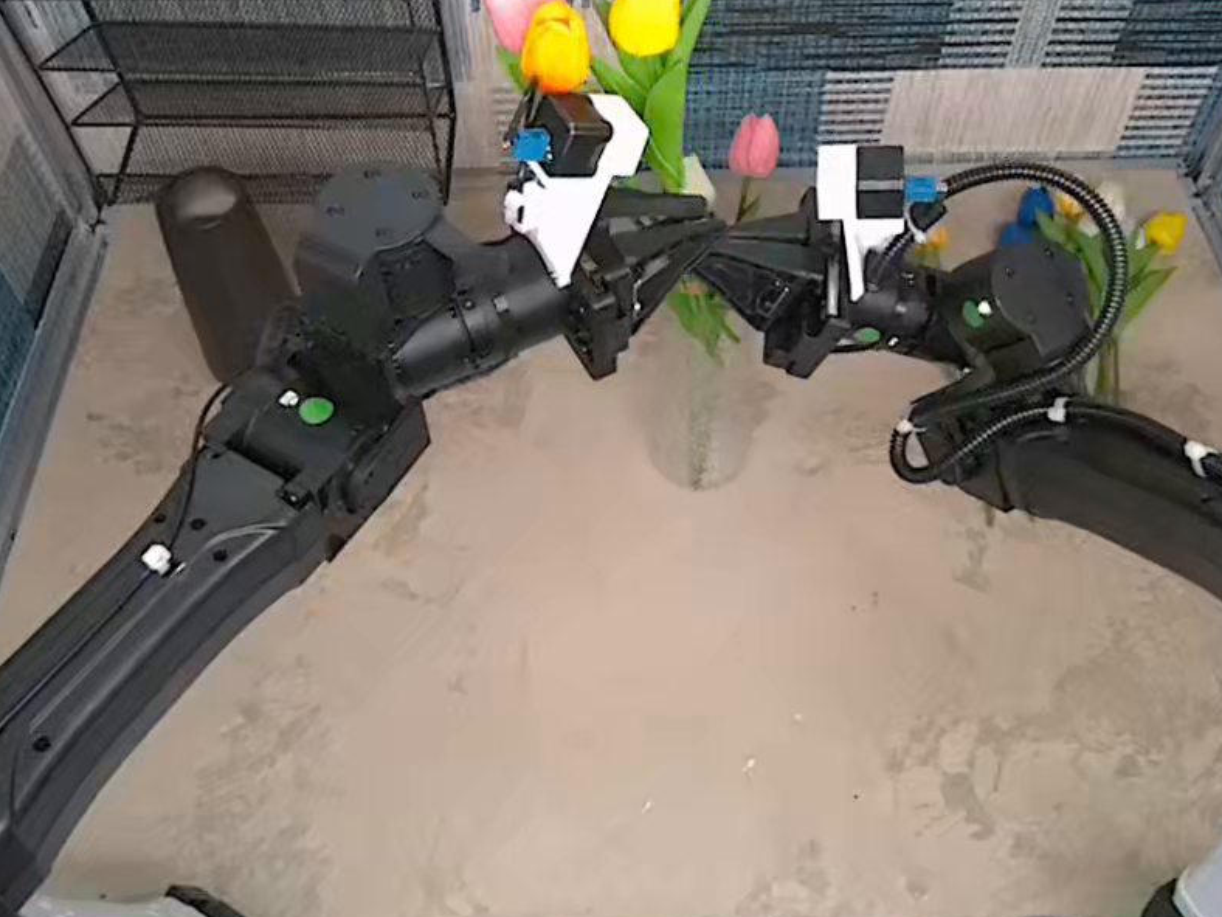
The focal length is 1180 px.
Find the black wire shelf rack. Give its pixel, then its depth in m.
(269, 22), 1.130 m
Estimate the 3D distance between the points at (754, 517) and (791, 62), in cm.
46.7
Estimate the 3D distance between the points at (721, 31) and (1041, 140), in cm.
39.1
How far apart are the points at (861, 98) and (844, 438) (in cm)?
38.4
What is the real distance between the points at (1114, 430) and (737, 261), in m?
0.223
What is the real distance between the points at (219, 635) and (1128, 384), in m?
0.863
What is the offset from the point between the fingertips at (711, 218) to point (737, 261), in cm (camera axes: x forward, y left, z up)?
3.5, -1.8, -2.3
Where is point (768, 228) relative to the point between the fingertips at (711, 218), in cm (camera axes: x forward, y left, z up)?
3.8, -3.7, -0.4
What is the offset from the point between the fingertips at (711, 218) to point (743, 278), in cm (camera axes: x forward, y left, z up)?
7.3, -2.7, -3.3
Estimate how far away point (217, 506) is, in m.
0.501
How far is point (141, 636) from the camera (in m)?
0.461
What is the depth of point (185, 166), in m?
0.939
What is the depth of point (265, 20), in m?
1.131
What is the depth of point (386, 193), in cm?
53.1
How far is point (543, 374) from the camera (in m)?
1.084
